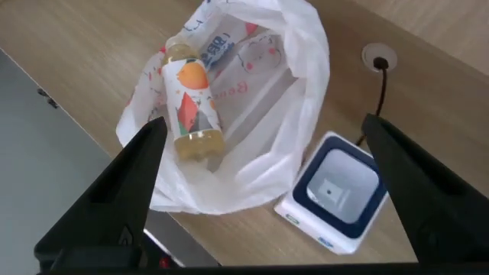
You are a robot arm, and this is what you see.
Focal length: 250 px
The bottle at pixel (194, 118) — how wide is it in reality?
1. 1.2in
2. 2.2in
2.
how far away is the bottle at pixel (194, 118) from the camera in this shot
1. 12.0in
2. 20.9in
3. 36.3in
1.
